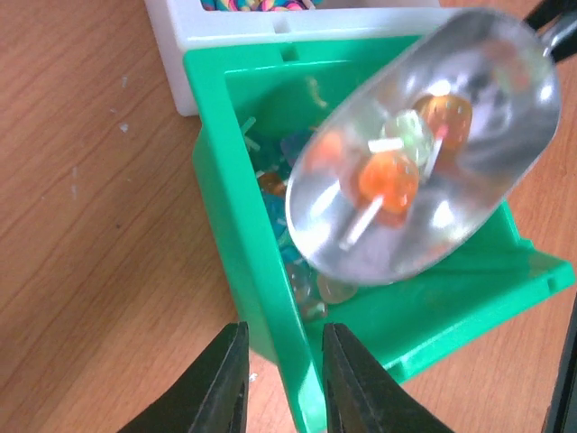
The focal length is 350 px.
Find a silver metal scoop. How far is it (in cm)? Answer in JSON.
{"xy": [485, 63], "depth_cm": 12.9}
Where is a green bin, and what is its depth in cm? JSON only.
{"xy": [411, 322], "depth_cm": 13.8}
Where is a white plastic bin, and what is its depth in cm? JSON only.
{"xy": [185, 27], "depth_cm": 10.8}
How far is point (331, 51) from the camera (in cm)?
12.8
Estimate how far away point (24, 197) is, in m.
0.150
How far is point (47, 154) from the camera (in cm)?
15.5
